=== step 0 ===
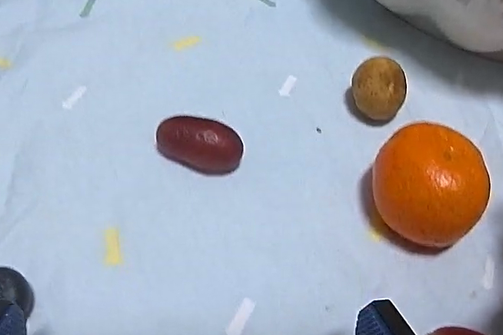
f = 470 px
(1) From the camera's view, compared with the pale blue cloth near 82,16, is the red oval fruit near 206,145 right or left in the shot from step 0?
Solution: Right.
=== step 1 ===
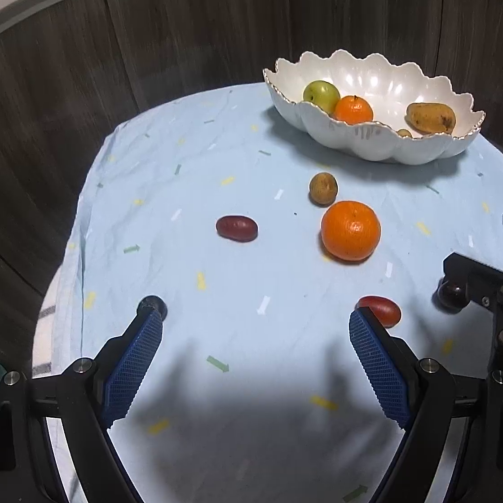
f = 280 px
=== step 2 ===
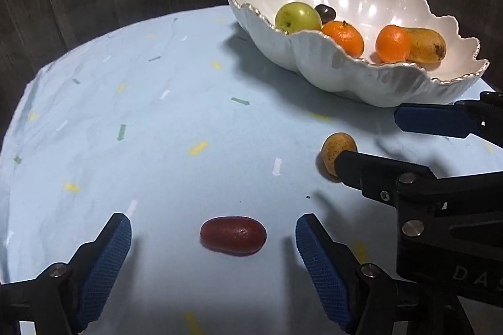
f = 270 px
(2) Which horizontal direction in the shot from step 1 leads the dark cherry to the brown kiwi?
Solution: Left.
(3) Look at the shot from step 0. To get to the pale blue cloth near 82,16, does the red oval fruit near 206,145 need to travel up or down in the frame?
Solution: Up.
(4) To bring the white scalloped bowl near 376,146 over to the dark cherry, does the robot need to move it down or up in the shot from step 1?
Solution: Down.
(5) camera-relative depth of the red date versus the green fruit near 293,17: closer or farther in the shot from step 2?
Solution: Closer.
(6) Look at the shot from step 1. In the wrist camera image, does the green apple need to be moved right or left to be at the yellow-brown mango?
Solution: Right.
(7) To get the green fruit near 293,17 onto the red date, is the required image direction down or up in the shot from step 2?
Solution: Down.
